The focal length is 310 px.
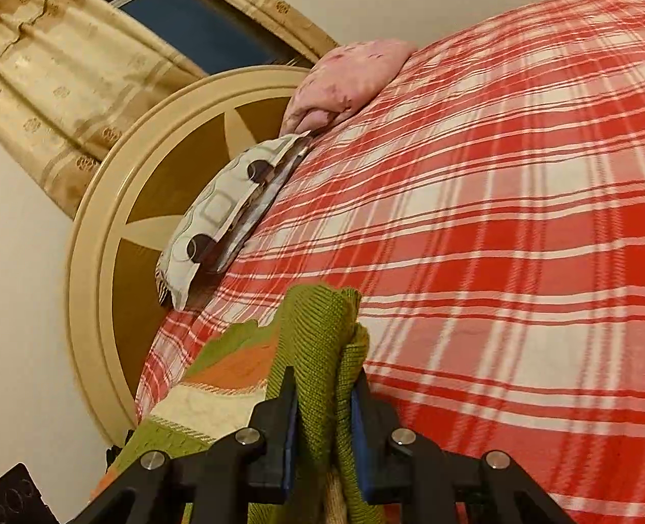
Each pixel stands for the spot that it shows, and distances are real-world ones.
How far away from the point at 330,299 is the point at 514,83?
1.516 feet

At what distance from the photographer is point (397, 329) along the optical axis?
245 millimetres

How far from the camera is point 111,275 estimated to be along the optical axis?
85.5 centimetres

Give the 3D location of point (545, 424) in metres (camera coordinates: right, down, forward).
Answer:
(0.122, 0.084, 0.119)

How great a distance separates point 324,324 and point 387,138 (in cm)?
51.2

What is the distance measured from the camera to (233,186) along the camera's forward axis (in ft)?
2.585

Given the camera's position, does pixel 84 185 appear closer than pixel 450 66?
No

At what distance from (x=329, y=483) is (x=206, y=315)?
0.595m

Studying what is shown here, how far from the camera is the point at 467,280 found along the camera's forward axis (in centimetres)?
22.6

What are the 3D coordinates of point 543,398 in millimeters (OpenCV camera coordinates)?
(124, 72, 130)

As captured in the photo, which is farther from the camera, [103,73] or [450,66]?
[103,73]

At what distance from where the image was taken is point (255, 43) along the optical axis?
1.340 m

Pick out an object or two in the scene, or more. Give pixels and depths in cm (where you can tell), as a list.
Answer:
- curtained window [79,49]
- round tan headboard [134,227]: 90.8 cm

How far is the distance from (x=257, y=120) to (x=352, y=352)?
1.286m

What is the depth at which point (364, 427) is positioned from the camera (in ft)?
0.264

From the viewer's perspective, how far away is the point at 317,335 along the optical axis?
0.330 feet

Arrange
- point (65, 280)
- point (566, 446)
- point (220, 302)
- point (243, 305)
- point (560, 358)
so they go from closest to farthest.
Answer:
point (566, 446) → point (560, 358) → point (243, 305) → point (220, 302) → point (65, 280)

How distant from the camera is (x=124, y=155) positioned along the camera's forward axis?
888 millimetres
